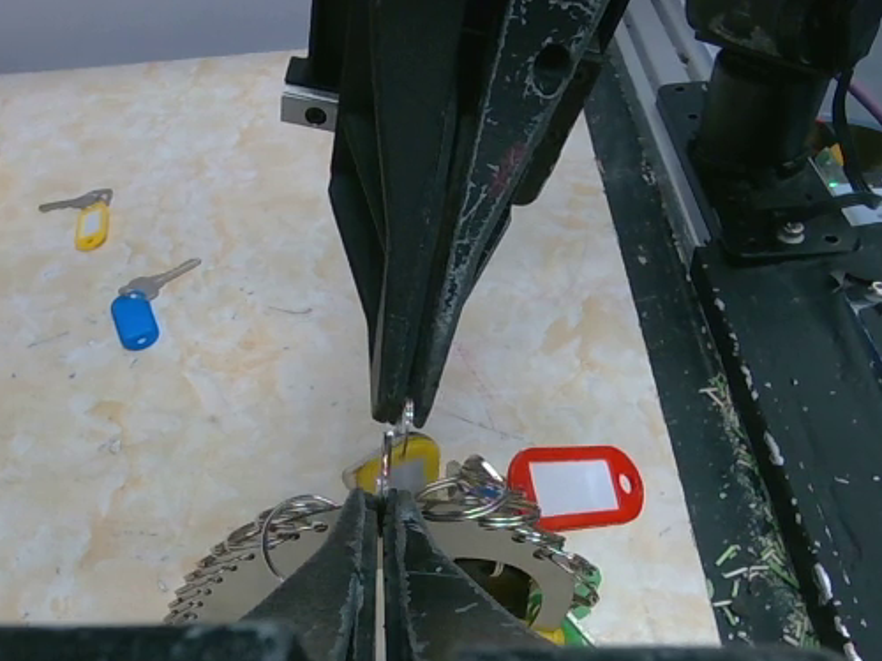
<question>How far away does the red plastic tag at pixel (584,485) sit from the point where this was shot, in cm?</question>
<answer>18.0 centimetres</answer>
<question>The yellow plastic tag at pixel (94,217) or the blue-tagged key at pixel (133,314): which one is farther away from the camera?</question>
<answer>the yellow plastic tag</answer>
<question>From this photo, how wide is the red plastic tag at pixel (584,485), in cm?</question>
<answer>2.1 centimetres</answer>
